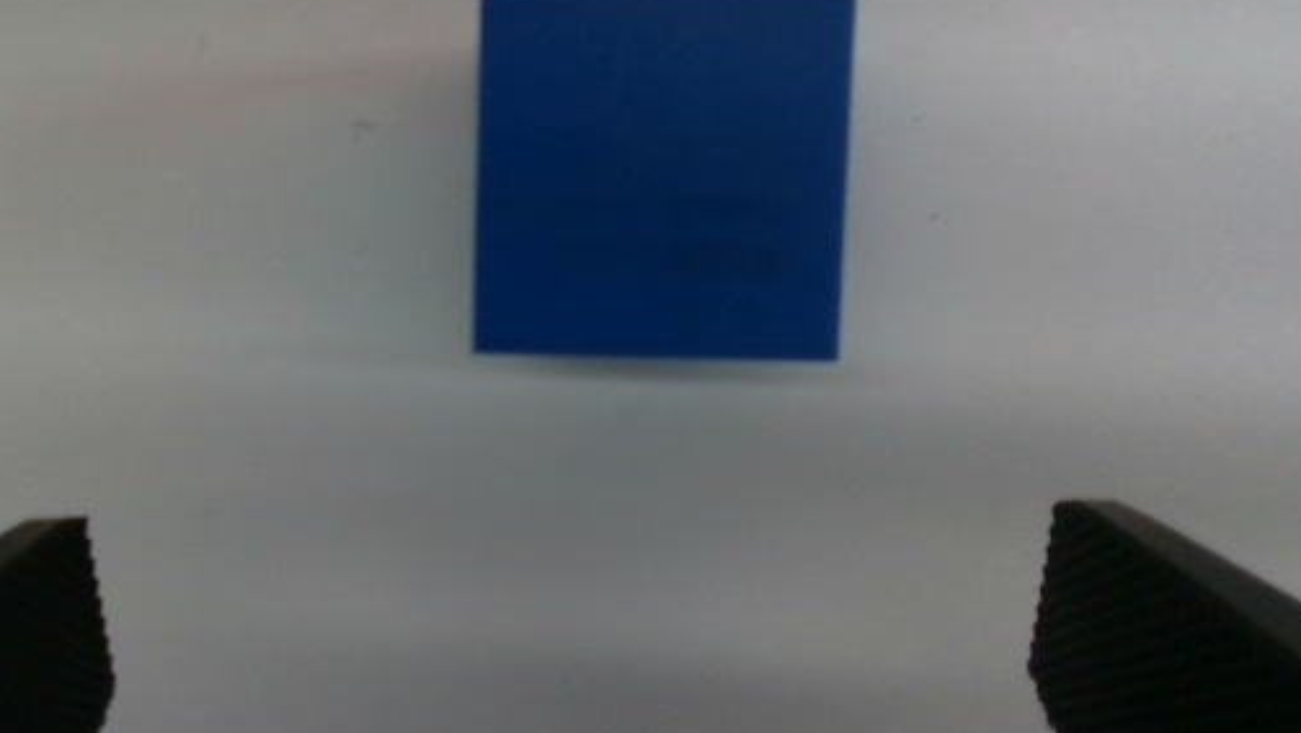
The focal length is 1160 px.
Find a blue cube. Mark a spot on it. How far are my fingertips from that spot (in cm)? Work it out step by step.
Where the fingertips would meet: at (589, 602), depth ≈ 11.9 cm
Blue cube: at (664, 114), depth ≈ 15.5 cm
Ahead = object depth - fingertip depth = 15.5 - 11.9 = 3.6 cm
Right of the fingertips ≈ 1.2 cm
Down from the fingertips ≈ -5.5 cm
Straight-line distance = √(ahead² + right² + down²) = √(3.6² + 1.2² + (-5.5)²) = 6.7 cm
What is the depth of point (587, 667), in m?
0.214
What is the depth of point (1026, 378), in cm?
20.1
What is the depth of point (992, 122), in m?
0.198
